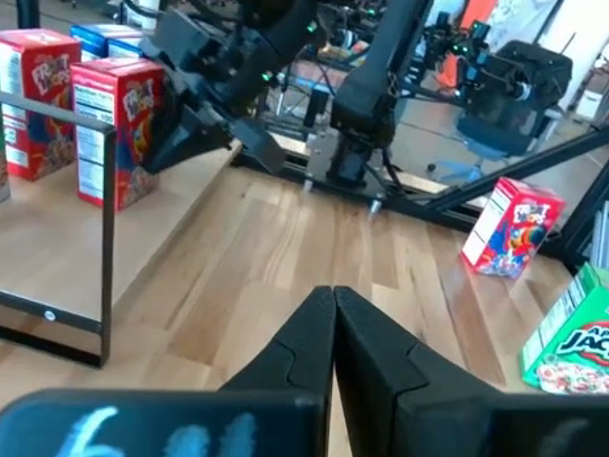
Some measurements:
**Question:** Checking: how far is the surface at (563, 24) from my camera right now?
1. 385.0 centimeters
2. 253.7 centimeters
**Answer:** 1

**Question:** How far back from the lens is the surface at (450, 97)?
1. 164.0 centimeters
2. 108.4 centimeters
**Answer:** 1

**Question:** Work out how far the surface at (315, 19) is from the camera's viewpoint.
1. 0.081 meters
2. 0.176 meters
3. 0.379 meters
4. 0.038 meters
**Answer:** 3

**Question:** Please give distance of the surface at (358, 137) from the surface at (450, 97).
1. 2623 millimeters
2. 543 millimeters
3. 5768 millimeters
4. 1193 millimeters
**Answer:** 4

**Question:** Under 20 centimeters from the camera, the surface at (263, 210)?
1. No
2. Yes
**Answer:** 1

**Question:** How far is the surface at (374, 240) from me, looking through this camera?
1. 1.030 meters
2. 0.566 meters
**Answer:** 2

